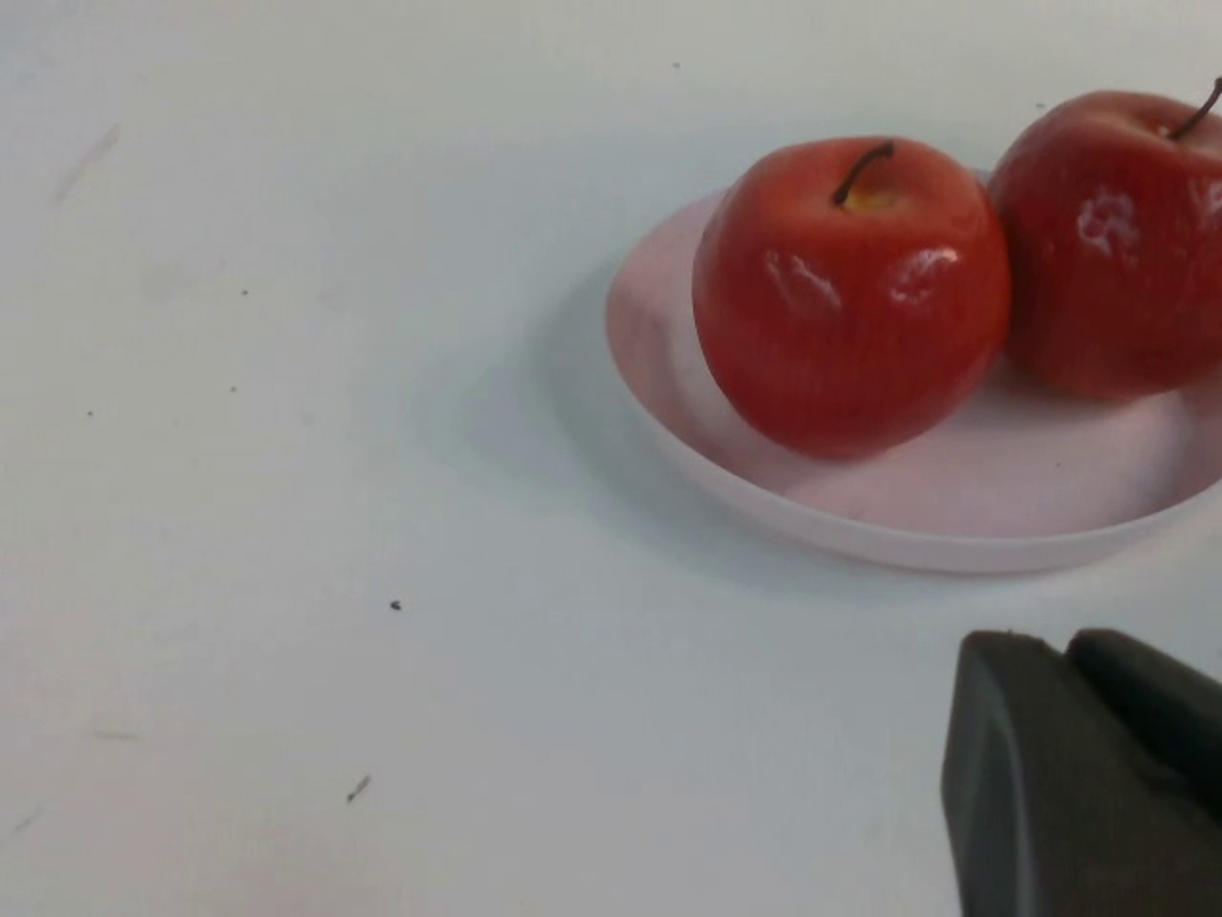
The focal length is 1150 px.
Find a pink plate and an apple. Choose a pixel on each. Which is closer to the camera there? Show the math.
Pink plate: pixel (1028, 478), depth: about 30.6 cm
Apple: pixel (850, 272), depth: about 26.3 cm
Comparison: 26.3 < 30.6
Answer: apple
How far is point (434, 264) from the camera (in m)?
0.397
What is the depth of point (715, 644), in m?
0.271
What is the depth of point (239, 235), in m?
0.416
